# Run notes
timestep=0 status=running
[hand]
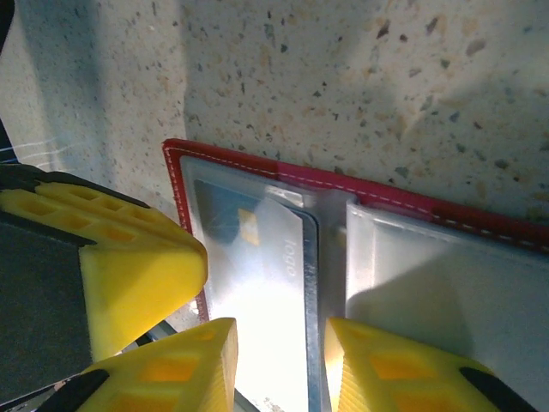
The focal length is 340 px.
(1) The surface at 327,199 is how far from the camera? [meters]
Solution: 0.084
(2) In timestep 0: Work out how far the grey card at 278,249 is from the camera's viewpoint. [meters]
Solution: 0.102
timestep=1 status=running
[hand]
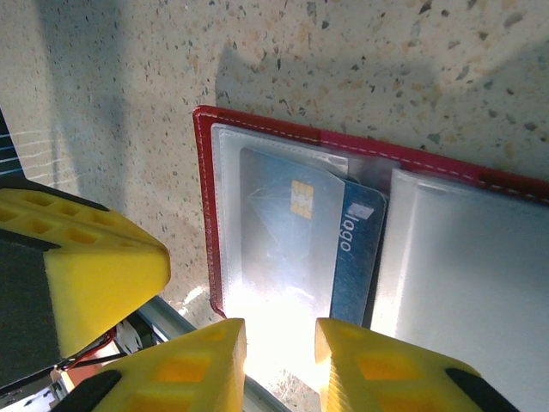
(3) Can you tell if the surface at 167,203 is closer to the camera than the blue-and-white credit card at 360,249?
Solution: No
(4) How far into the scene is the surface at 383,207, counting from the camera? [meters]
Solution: 0.088
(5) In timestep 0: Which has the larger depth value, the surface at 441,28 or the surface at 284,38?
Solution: surface at 284,38
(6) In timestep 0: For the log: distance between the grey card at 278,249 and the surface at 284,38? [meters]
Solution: 0.057
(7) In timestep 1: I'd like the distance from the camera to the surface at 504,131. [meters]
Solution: 0.069
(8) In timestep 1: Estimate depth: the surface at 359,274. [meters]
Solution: 0.100
